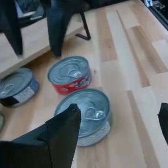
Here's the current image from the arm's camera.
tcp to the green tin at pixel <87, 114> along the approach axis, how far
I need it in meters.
0.093 meters
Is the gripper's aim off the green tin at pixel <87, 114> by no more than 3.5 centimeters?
no
